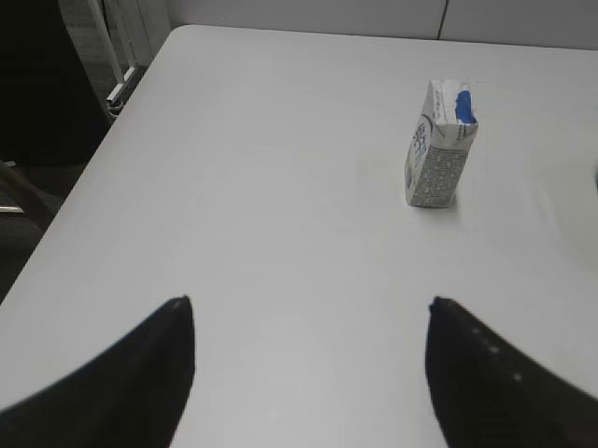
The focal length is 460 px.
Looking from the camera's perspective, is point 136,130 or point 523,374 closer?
point 523,374

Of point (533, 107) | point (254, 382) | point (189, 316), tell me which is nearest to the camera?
point (189, 316)

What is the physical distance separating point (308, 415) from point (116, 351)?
0.920ft

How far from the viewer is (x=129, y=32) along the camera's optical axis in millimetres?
1408

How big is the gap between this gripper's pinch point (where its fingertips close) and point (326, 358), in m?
0.26

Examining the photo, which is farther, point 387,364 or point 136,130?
point 136,130

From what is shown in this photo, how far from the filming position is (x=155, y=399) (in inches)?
3.70

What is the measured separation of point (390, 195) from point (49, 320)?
0.33m

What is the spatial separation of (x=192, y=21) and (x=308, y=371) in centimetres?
57.4

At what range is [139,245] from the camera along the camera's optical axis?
43.9 cm

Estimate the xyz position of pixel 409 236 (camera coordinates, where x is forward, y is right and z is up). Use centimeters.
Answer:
(44.2, 10.6, -2.7)

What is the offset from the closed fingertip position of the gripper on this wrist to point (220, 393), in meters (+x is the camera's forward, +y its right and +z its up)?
(0.229, -0.061, -0.108)

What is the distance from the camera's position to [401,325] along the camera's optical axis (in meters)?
0.38

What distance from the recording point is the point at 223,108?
0.58 meters

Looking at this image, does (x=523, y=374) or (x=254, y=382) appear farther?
(x=254, y=382)

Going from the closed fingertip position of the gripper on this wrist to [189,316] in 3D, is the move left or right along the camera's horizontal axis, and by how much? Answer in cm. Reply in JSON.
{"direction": "left", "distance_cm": 3.0}

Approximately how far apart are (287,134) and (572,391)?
0.48 meters

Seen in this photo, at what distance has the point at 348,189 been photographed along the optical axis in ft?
1.59

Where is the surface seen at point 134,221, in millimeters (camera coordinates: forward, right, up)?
(459, -164, -13)

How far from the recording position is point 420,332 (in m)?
0.38

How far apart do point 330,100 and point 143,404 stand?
532mm

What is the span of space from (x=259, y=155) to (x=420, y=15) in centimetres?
33.4

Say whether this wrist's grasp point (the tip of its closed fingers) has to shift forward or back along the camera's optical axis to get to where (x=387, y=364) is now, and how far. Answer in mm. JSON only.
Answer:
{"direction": "forward", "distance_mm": 241}

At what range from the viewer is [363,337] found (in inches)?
14.81

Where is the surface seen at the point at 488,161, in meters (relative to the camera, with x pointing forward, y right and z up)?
(0.508, 0.208, 0.053)

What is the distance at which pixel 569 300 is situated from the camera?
0.39 m

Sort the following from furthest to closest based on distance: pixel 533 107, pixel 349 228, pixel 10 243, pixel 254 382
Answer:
pixel 10 243 → pixel 533 107 → pixel 349 228 → pixel 254 382
